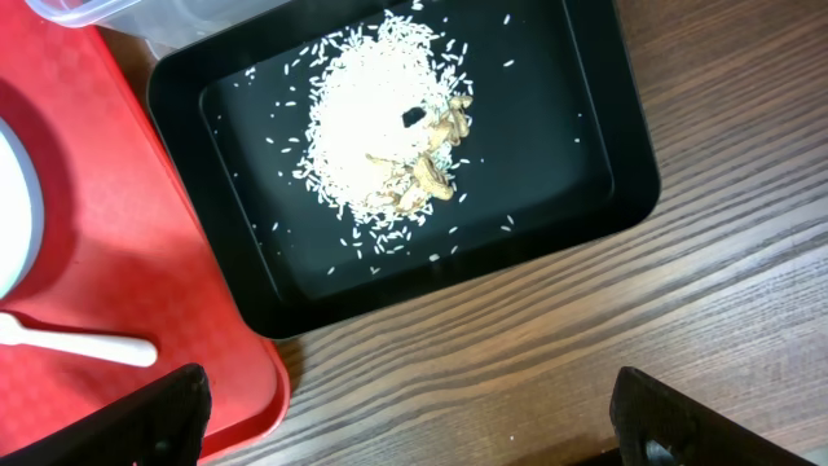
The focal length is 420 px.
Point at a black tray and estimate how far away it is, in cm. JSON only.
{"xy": [573, 188], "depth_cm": 27.9}
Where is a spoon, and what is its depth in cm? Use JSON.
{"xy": [124, 350], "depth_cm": 31.5}
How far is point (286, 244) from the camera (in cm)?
29.8
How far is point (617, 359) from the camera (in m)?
0.30
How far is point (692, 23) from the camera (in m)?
0.26
